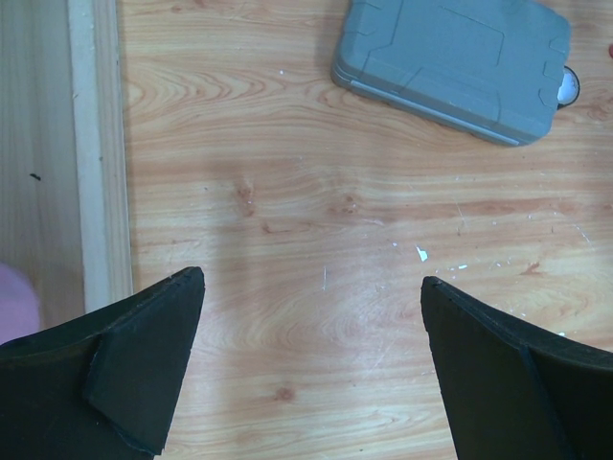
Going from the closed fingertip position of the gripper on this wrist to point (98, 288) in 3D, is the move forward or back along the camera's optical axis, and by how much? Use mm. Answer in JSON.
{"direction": "forward", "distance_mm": 97}

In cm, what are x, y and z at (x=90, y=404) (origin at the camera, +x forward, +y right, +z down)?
(7.5, -4.5, 3.5)

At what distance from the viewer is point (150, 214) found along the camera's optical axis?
30.6 centimetres

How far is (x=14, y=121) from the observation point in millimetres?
287

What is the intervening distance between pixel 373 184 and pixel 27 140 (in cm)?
28.3

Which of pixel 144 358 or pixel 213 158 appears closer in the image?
pixel 144 358

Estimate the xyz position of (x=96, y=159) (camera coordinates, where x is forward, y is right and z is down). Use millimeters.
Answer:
(251, -146, -50)

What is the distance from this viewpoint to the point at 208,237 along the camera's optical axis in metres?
0.313

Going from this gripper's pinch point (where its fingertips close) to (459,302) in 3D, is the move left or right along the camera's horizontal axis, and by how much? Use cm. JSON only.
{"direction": "right", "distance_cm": 4.4}

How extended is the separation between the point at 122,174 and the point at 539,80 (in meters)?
0.360

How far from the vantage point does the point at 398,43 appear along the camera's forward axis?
0.300 metres

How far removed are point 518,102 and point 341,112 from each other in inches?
5.96

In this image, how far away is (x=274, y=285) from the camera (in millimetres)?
320

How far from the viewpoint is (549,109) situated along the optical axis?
1.053 feet

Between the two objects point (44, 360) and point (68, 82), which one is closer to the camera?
point (44, 360)

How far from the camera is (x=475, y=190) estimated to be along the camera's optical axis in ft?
1.173

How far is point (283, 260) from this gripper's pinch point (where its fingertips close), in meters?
0.175

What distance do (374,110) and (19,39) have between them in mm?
294

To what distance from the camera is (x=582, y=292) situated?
372 mm

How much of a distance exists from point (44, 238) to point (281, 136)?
0.671 feet

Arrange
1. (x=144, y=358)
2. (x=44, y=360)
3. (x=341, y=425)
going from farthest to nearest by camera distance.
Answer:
1. (x=341, y=425)
2. (x=144, y=358)
3. (x=44, y=360)

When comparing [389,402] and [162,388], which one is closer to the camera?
[162,388]

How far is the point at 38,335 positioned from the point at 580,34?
0.514 m

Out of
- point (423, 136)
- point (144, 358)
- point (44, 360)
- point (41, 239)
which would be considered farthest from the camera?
point (423, 136)

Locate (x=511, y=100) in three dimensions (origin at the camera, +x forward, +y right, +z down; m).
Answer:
(0.315, 0.170, -0.113)

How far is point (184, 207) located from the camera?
0.311 metres

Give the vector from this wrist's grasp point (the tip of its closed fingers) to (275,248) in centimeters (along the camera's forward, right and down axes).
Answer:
(17.3, -3.1, -0.5)
